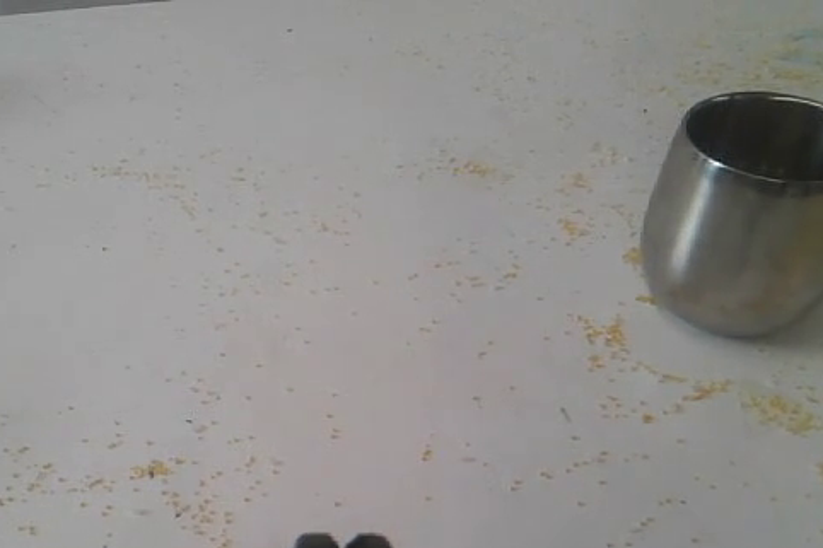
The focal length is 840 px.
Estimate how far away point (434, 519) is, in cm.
28.2
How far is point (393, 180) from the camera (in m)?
0.447
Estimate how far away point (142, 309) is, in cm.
37.8
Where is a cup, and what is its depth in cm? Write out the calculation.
Pixel: (762, 192)
Edge pixels: (711, 332), (796, 98)
Size in the image = √((796 - 711)² + (332 - 98)²) = 249 px
Physical size ≈ 9.3 cm
Depth = focal length · physical size / size in the image = 840 · 9.3 / 249 = 31.4 cm
